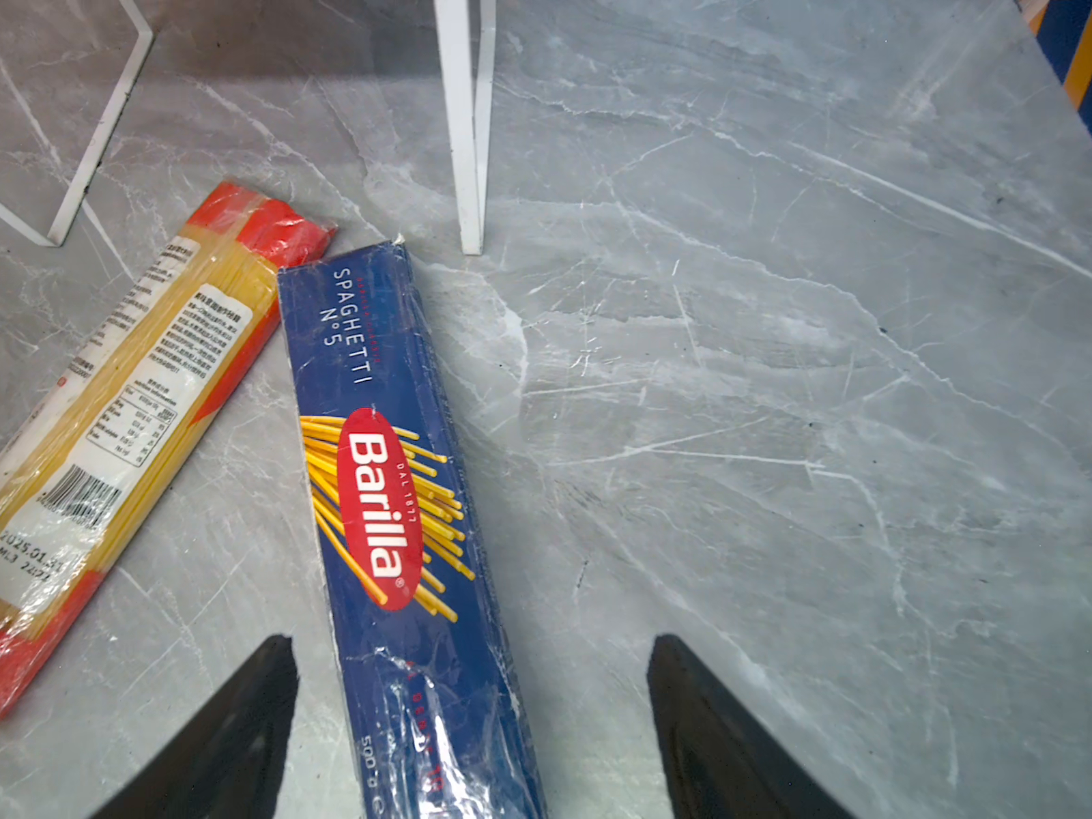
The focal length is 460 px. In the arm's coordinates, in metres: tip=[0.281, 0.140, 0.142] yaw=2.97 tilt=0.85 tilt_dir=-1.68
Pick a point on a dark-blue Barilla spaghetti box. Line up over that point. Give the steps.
Dark-blue Barilla spaghetti box: at (442, 743)
Going straight down, the gripper lands at: (492, 627)
Error right in the picture ≈ -0.018 m
Error up in the picture ≈ -0.035 m
Picture right, in the arm's axes = (cos(yaw), sin(yaw)) = (cos(2.97), sin(2.97)) = (-0.985, 0.171)
Picture up, in the arm's axes = (-sin(yaw), cos(yaw)) = (-0.171, -0.985)
Move = error right × picture right + error up × picture up = -0.018 × (-0.985, 0.171) + (-0.035) × (-0.171, -0.985) = (0.024, 0.031) m
Target = tip + move = (0.281, 0.140) + (0.024, 0.031) = (0.305, 0.171) m
Length of the move = √(0.024² + 0.031²) = 0.039 m
Lined up already (within 0.02 m)? 0.039 ≥ 0.02, so no
